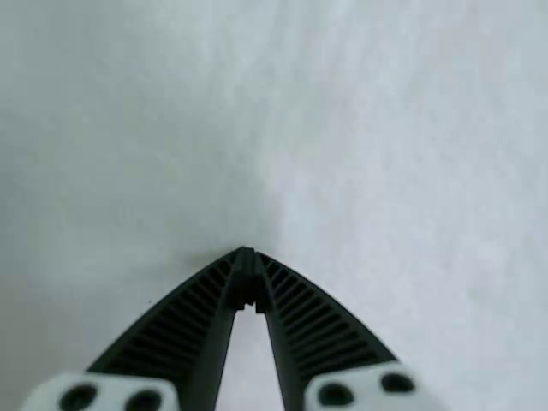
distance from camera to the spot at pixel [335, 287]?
13.4 centimetres

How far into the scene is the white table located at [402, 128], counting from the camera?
12.1 centimetres

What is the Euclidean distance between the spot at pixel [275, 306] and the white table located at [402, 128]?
6.7 centimetres

